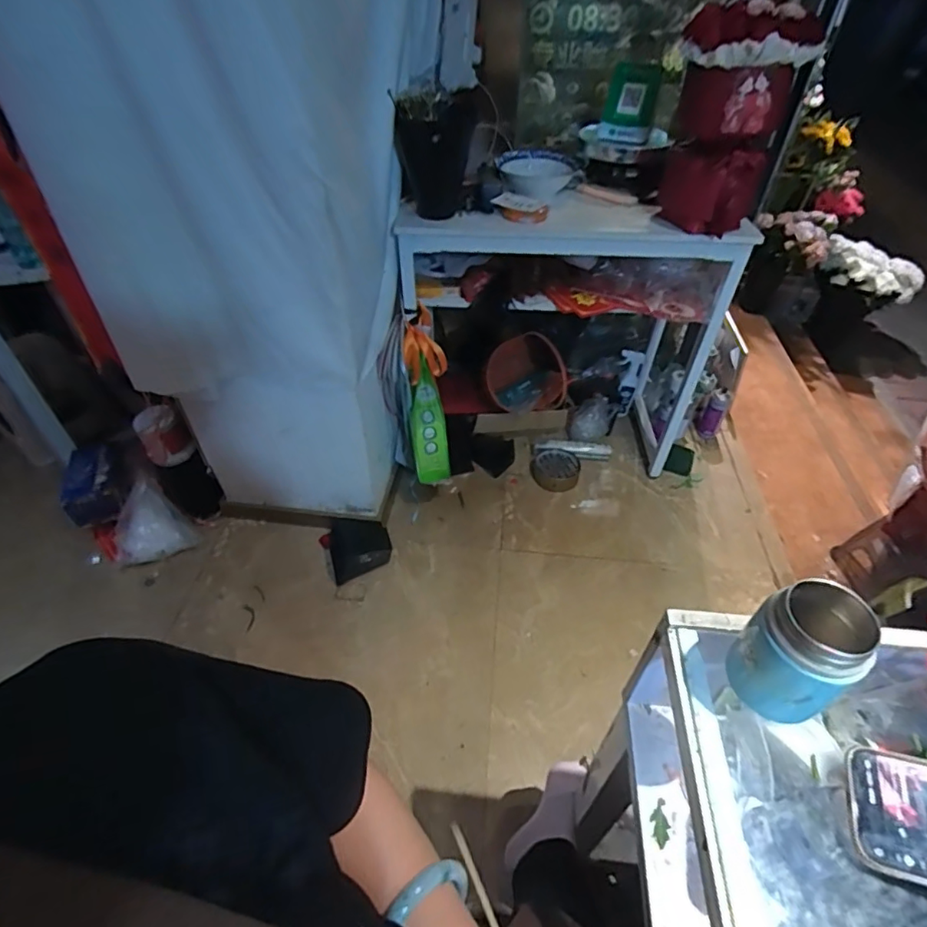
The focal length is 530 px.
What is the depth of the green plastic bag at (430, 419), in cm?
137.5
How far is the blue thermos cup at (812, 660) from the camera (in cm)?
39.2
